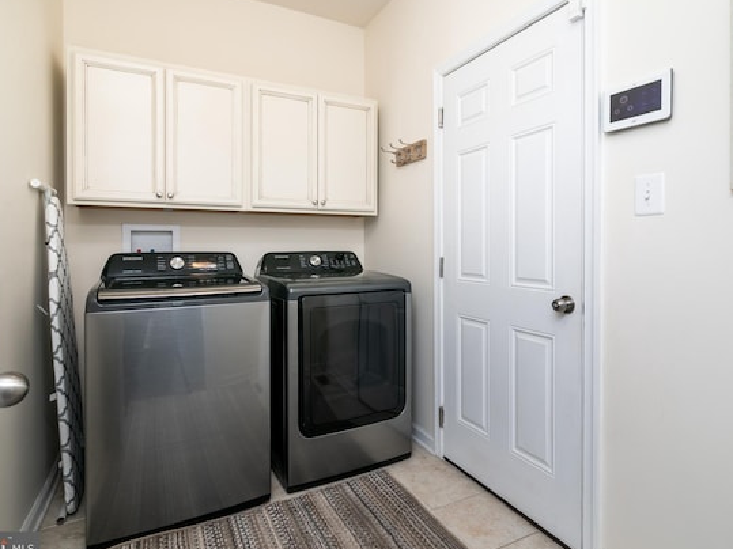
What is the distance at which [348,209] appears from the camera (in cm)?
257

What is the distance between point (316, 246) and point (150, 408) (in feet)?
4.91

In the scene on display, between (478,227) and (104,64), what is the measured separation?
196 centimetres

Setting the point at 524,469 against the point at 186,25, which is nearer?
the point at 524,469

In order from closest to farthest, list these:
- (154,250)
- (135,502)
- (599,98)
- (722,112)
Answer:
(722,112) < (599,98) < (135,502) < (154,250)

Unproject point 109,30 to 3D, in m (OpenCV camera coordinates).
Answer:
(-1.41, -1.35, 2.27)

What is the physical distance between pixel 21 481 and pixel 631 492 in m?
2.19

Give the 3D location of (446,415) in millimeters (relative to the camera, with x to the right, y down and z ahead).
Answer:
(437, 761, 2169)

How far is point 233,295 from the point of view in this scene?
175cm

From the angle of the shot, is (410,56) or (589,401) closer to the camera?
(589,401)

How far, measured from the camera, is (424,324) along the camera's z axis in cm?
232

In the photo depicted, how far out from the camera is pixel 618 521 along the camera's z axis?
1332mm

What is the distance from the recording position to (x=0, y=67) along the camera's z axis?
143cm

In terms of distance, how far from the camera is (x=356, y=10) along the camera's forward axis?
2672 mm

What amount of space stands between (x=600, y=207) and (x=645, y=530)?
1.06 m

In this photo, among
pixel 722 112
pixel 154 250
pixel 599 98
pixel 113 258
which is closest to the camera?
pixel 722 112

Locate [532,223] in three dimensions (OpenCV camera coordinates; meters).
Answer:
(0.68, -0.21, 1.63)

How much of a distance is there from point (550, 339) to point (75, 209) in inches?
98.0

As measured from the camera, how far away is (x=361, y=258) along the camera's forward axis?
117 inches

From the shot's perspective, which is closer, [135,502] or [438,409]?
[135,502]

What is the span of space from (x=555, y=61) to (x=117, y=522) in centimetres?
244

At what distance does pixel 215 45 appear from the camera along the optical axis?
2.51m

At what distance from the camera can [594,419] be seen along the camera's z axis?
1385mm
